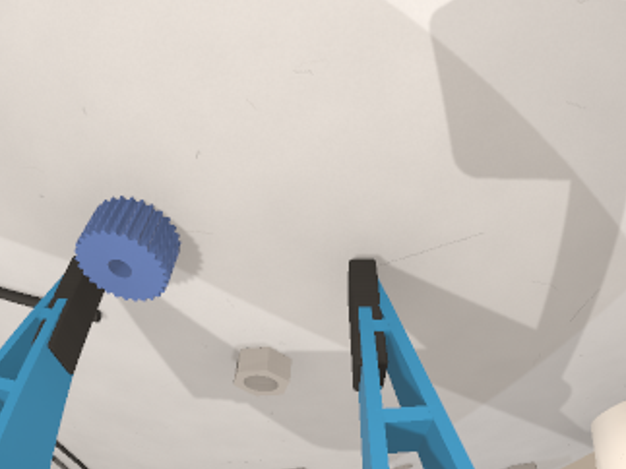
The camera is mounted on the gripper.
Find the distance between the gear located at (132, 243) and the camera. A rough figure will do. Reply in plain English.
Relative to the camera, the gear located at (132, 243) sits at a depth of 0.10 metres.
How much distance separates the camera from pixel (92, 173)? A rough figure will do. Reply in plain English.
In this image, the depth of pixel (92, 173) is roughly 0.11 metres.
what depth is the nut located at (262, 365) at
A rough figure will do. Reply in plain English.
The nut located at (262, 365) has a depth from the camera of 0.15 metres.
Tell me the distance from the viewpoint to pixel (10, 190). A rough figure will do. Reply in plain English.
The distance between the camera and pixel (10, 190) comes out to 0.11 metres.
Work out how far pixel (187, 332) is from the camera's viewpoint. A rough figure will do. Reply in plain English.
From where the picture was taken, pixel (187, 332) is about 0.15 metres away.
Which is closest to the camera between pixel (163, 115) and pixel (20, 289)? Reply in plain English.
Comparing pixel (163, 115) and pixel (20, 289), the smaller distance from the camera belongs to pixel (163, 115).
